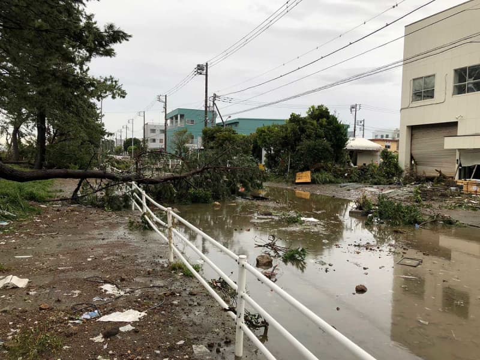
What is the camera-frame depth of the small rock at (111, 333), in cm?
353.8
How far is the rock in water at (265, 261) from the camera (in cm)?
687.1
